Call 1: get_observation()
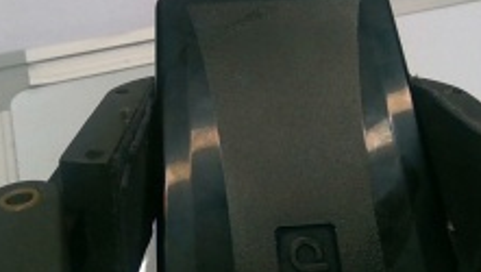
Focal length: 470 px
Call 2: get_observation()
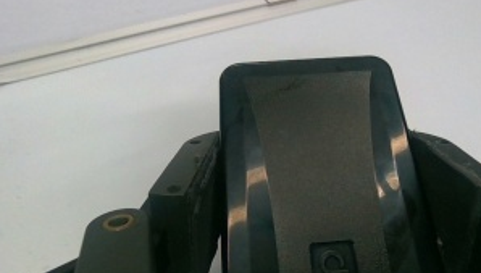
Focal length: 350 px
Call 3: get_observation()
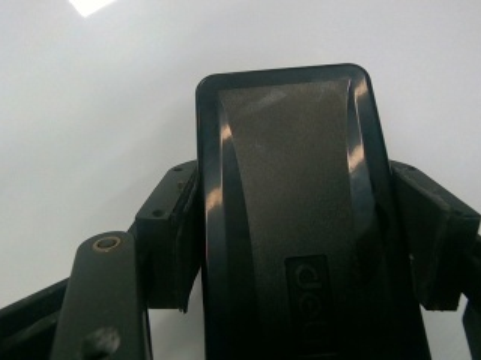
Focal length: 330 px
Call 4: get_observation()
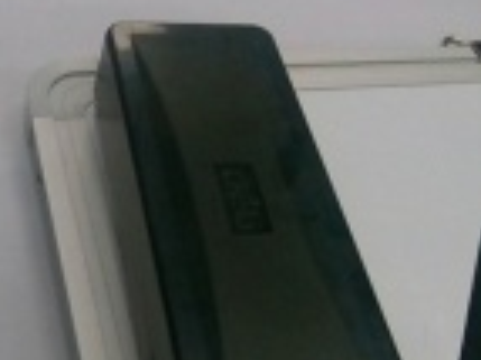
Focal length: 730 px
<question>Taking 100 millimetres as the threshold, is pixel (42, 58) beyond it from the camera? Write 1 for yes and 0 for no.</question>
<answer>1</answer>
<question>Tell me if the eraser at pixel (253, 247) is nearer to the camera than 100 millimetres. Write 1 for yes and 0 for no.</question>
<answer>0</answer>
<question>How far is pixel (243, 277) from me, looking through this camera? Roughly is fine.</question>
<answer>Approximately 161 millimetres</answer>
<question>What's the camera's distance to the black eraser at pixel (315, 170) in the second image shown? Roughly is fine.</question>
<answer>Approximately 81 millimetres</answer>
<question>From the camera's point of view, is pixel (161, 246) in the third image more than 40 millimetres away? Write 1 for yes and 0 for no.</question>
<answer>1</answer>
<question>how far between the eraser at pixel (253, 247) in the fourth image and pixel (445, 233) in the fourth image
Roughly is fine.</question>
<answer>Approximately 92 millimetres</answer>
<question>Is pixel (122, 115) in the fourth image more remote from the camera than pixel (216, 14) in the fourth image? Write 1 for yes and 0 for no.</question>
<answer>0</answer>
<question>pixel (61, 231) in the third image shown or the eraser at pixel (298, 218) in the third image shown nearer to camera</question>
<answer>The eraser at pixel (298, 218) in the third image shown</answer>
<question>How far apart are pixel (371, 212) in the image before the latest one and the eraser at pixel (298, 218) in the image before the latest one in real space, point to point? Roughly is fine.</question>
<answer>Approximately 18 millimetres</answer>
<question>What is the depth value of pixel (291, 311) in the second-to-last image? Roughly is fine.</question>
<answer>Approximately 71 millimetres</answer>
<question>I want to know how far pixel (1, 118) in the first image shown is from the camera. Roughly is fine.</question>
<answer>Approximately 163 millimetres</answer>
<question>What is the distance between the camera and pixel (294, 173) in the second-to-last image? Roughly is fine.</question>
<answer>Approximately 81 millimetres</answer>
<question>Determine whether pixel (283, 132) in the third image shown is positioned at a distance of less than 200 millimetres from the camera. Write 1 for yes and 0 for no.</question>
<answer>1</answer>
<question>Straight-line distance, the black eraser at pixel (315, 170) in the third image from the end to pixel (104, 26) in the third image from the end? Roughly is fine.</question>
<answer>Approximately 171 millimetres</answer>
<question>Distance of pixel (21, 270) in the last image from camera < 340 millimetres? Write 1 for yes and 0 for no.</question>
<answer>1</answer>
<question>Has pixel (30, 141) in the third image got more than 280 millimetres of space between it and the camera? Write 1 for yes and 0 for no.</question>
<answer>0</answer>
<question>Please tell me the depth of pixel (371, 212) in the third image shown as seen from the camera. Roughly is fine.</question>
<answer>Approximately 78 millimetres</answer>
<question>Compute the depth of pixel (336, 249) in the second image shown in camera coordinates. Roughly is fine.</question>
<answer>Approximately 73 millimetres</answer>
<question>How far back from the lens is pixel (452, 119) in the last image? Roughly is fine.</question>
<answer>Approximately 266 millimetres</answer>
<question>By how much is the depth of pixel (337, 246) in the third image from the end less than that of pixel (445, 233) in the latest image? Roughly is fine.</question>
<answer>164 millimetres</answer>
